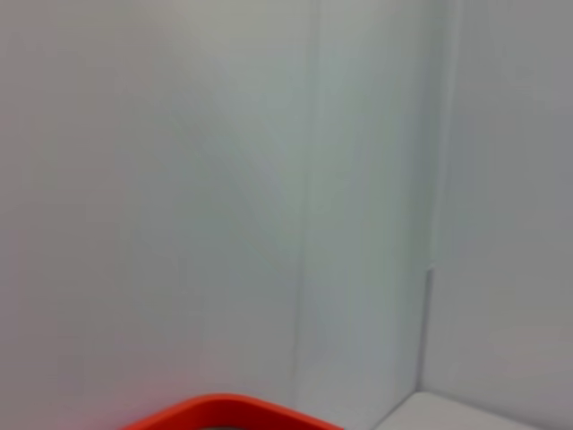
Has the surface at [146, 218] got more than 600 millimeters of space between it and the camera?
A) Yes
B) No
Answer: B) No
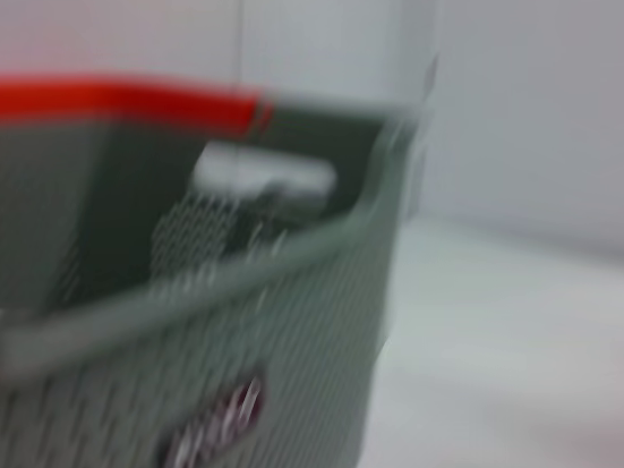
Has the surface at [114, 439] got more than 470 millimeters of space between it and the camera?
A) No
B) Yes
Answer: A) No
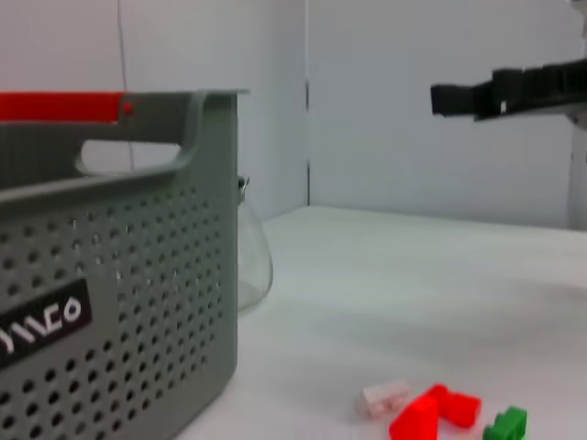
Has the surface at [67, 166] got more than 700 millimeters of space between it and the camera?
A) Yes
B) No
Answer: B) No
